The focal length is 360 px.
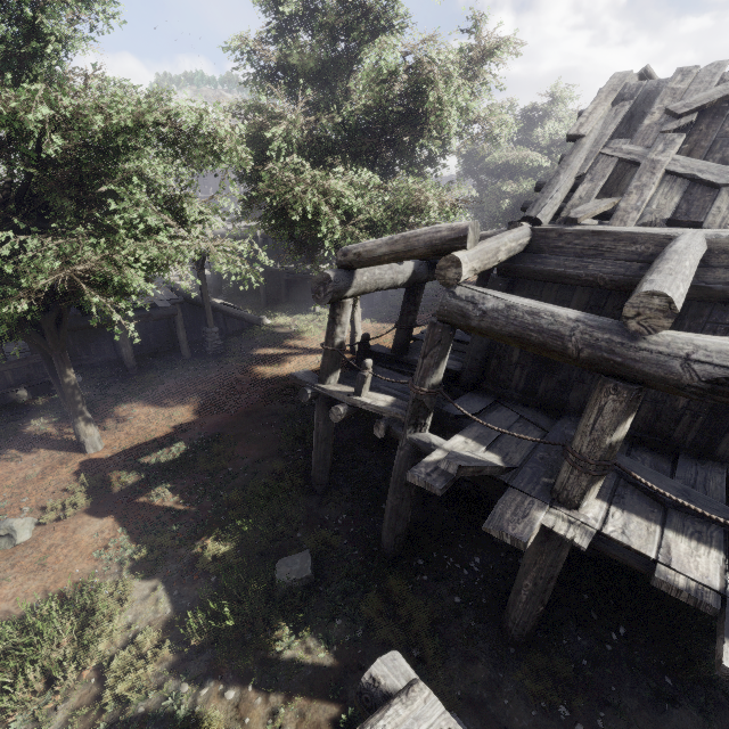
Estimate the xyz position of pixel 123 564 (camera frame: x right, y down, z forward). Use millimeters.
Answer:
(-4621, 3835, 6992)

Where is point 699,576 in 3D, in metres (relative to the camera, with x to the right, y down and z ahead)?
(3.32, 2.10, 3.60)

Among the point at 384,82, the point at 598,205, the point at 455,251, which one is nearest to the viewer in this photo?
the point at 455,251

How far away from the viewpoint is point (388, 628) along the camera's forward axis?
5480mm

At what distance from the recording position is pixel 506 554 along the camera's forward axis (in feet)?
22.1

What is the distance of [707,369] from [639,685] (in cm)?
459

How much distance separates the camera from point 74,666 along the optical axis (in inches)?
215

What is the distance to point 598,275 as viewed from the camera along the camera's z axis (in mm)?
5449

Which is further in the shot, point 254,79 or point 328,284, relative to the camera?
point 254,79

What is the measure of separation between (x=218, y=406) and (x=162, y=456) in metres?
2.84

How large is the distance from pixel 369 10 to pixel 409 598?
1472cm

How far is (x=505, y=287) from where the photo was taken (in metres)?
6.50

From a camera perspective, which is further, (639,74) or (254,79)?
(254,79)

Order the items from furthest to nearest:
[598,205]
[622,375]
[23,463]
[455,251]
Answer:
[23,463] → [598,205] → [455,251] → [622,375]

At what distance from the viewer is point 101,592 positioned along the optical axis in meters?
6.28

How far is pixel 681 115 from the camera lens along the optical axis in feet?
21.2

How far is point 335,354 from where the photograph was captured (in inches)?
278

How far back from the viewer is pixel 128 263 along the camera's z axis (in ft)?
21.4

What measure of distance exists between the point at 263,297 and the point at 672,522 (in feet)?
79.7

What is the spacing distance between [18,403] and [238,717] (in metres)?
14.3

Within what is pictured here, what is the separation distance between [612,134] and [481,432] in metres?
6.46

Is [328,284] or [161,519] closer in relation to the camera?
[328,284]

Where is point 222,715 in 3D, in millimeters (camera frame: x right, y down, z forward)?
(-1812, 4489, 4656)
